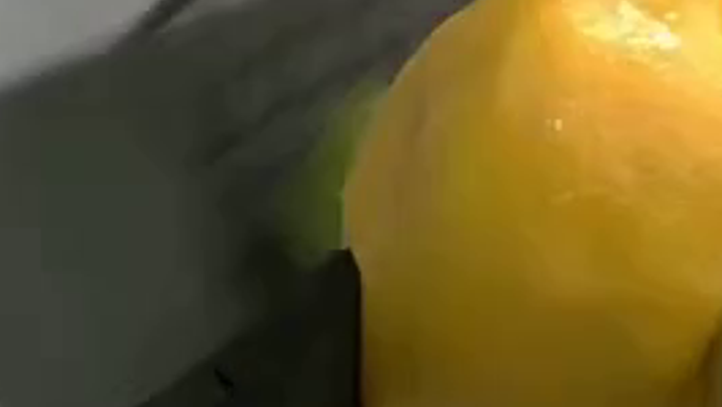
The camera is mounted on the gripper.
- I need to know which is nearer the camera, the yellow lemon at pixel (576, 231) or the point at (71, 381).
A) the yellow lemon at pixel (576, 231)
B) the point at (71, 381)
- A) the yellow lemon at pixel (576, 231)
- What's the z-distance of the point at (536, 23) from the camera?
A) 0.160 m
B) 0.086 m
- B) 0.086 m
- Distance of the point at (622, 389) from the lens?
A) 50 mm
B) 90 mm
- B) 90 mm
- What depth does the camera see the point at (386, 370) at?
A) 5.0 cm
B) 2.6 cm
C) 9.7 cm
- C) 9.7 cm
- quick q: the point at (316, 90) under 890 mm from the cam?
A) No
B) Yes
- B) Yes
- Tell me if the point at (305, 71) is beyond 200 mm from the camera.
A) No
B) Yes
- B) Yes
